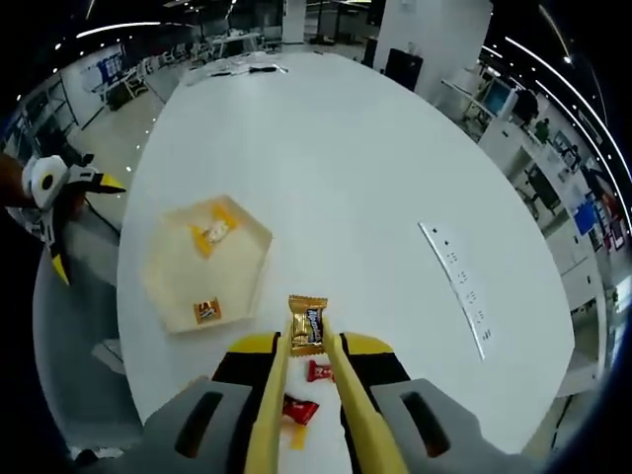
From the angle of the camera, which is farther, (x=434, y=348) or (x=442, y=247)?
(x=442, y=247)

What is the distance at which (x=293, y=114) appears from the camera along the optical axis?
52.4cm

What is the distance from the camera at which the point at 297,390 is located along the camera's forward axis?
0.714 ft

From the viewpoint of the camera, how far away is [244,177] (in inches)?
15.10

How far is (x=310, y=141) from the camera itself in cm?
45.5

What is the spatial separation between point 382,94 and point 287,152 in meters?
0.627

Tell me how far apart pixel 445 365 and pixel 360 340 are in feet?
0.919

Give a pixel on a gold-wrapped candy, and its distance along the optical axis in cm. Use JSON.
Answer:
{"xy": [307, 324], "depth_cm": 12.9}

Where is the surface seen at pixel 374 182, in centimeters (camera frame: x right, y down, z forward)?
(12.7, -12.1, 40.3)

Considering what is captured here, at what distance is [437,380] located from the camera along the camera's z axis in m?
0.223

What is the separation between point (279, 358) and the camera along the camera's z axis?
7.6cm

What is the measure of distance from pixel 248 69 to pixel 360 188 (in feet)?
3.277

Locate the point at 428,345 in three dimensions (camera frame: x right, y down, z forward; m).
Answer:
(0.175, 0.157, 0.253)

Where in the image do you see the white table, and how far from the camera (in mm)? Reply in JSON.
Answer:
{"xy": [365, 168], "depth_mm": 422}

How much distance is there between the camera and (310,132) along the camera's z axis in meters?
0.475

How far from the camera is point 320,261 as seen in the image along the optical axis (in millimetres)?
310

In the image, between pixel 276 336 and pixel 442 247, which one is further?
pixel 442 247

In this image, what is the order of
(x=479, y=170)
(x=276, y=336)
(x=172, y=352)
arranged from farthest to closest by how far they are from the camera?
(x=479, y=170) > (x=172, y=352) > (x=276, y=336)

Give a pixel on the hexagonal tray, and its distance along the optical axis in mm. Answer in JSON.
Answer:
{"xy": [255, 247], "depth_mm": 305}

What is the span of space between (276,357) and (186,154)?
0.525 metres
